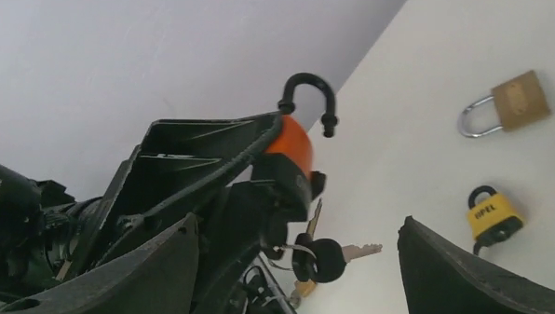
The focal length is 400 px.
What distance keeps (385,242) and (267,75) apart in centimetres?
39.7

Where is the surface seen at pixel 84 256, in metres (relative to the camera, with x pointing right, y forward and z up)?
(-0.089, 0.190, -0.047)

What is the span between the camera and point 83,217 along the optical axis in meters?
0.243

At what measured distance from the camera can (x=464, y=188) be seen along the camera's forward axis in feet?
1.499

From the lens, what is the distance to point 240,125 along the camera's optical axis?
216 millimetres

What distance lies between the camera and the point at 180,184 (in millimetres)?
216

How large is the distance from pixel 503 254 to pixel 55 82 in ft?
2.130

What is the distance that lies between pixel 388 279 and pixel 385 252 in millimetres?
37

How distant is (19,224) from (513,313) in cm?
26.0

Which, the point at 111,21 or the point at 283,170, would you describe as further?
the point at 111,21

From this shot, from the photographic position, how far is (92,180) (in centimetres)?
70.5

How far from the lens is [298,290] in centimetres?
55.6

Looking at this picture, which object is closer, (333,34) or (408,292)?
(408,292)

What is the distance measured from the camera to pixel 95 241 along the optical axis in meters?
0.192

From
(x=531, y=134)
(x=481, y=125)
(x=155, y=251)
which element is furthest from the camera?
(x=481, y=125)

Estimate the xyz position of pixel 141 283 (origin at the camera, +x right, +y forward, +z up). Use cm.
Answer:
(-3.2, 9.4, -3.0)

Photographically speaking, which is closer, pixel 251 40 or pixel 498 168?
pixel 498 168

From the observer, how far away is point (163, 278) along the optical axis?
10.9 cm

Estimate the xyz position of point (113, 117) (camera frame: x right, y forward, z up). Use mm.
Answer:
(-269, 683, 63)

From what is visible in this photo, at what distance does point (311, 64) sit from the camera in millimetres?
782

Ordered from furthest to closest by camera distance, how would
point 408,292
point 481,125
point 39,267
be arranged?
point 481,125 → point 39,267 → point 408,292

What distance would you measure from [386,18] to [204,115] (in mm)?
411
